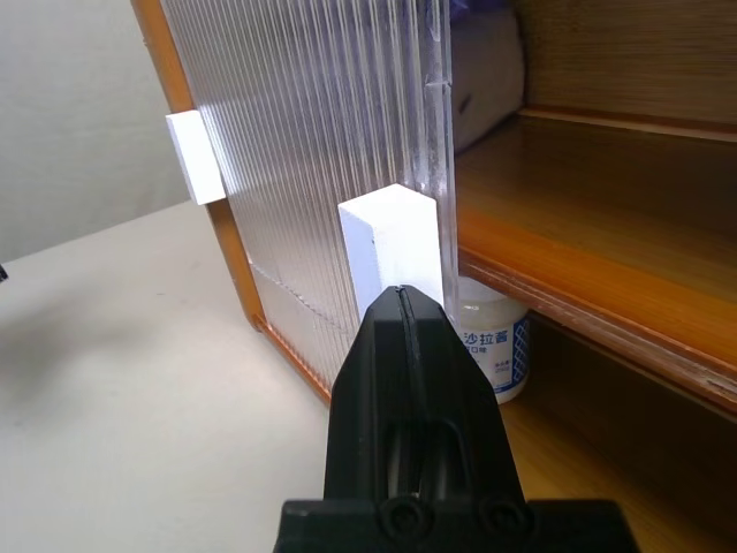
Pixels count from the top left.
<question>How far is point [69, 486] away from the white bottle located at [498, 343]? Measure in millimetres. A rough figure will do.</question>
<answer>Approximately 275 mm.</answer>
<question>How far is point [42, 370] away from point [120, 478]? Measure in millimetres. A rough figure will do.</question>
<answer>Approximately 159 mm.</answer>
<question>How far is point [70, 530] away from point [312, 282]? Measure in millimetres. A rough figure will do.</question>
<answer>Approximately 209 mm.</answer>
<question>How far is point [290, 280] away from point [42, 144]? Measure in millimetres. A rough figure will do.</question>
<answer>Approximately 780 mm.</answer>
<question>For this image, is the white bottle located at [498, 343] less than 150 mm away from the camera? (Y/N)</question>
<answer>N</answer>
<question>Work out how far point [290, 280] is from the camera's viewpoint. Measure in millimetres. A rough figure will do.</question>
<answer>The depth is 229 mm.</answer>
<question>what depth is point [69, 486] at
Measure in millimetres. A rough figure will do.</question>
<answer>About 281 mm.</answer>
<question>What depth does the camera see point [70, 530] at? Measure in millimetres. A rough figure will do.</question>
<answer>Close to 256 mm.</answer>
